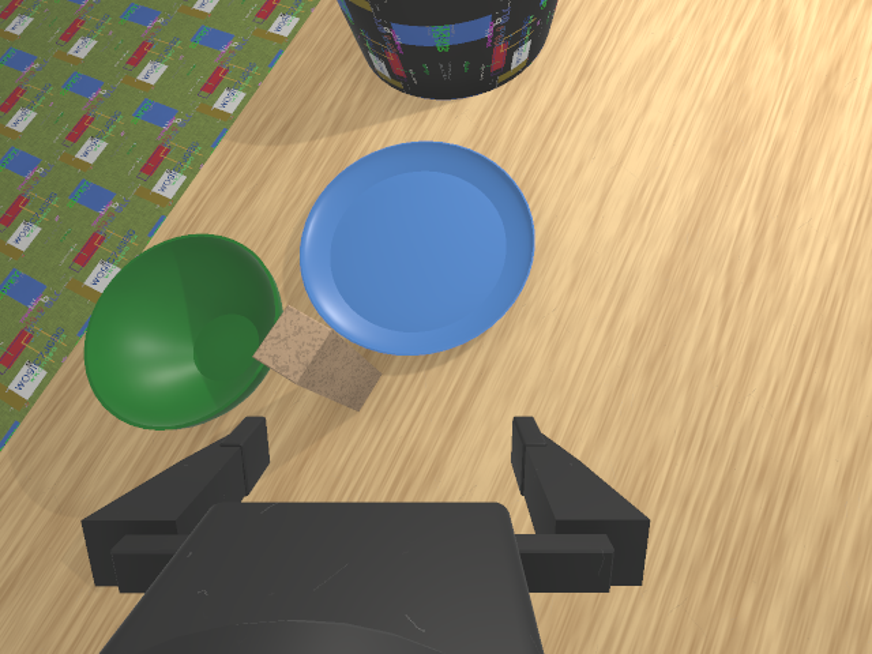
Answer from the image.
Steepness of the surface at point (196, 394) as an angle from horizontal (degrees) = 42
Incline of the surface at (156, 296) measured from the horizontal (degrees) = 55
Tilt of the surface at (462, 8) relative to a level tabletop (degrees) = 84
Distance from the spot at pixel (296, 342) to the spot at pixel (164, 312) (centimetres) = 21.9
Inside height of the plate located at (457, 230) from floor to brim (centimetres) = 1.4
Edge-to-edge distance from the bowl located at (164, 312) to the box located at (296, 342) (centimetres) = 2.8
